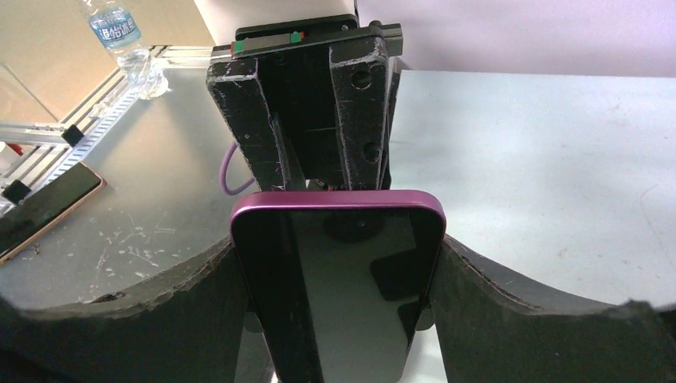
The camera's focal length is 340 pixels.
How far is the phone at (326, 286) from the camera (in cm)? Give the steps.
Physical span ≈ 6.4 cm
Edge pixels: (247, 286), (429, 286)
Apparent span = 429 - 247 = 182 px
Distance from the camera = focal length * physical span / apparent span = 340 * 6.4 / 182 = 12.0 cm
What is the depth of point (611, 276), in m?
0.346
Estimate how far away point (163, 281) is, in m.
0.088
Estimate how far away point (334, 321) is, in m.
0.133
